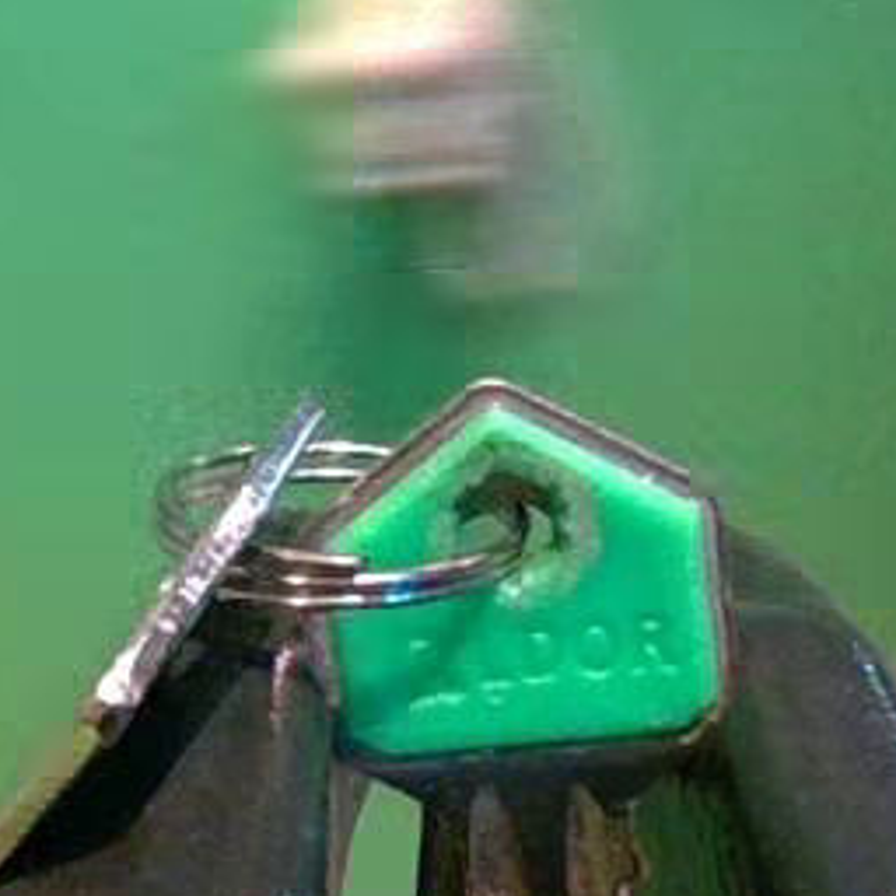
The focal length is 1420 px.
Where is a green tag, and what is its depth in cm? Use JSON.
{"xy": [600, 642], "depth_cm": 7.8}
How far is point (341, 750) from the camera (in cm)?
8.1
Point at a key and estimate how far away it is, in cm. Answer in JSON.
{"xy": [519, 701], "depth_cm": 7.8}
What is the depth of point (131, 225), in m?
0.26
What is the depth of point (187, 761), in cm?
7.3
